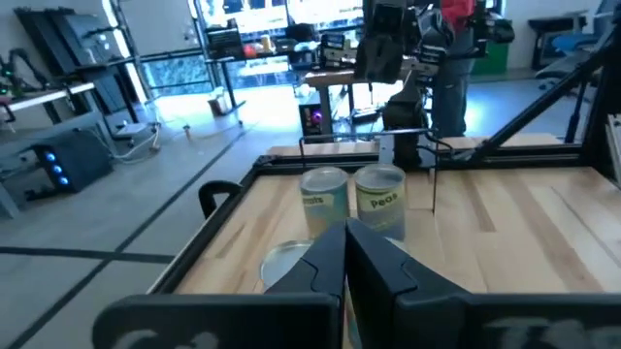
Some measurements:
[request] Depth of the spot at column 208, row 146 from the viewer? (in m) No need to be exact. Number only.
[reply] 3.57
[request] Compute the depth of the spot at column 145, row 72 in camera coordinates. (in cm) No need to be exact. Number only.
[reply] 494
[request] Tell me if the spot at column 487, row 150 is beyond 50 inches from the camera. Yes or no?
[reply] no
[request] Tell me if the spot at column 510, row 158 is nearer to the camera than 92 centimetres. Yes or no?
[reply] yes
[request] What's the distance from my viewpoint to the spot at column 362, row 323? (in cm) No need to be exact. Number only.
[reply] 8
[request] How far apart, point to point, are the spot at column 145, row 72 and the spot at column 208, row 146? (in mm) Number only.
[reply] 2410
